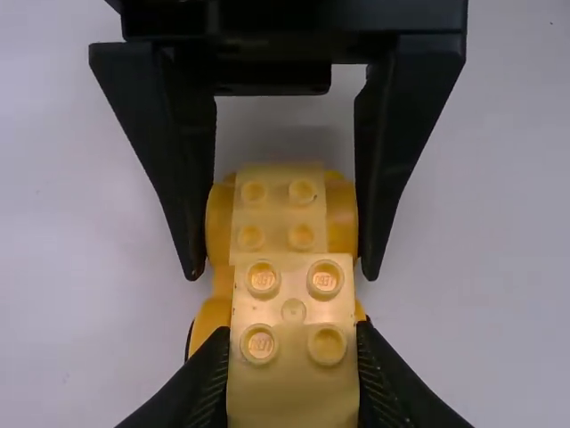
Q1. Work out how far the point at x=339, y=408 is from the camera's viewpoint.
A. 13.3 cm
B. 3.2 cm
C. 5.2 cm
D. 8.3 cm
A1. D

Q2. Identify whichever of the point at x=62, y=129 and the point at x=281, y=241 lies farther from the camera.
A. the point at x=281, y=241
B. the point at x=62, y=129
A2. B

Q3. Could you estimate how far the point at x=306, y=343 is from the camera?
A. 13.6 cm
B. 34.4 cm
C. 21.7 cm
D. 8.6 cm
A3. D

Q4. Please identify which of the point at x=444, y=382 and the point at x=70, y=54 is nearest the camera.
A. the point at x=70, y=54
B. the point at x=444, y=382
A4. B

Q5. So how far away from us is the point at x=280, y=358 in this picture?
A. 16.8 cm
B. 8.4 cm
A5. B

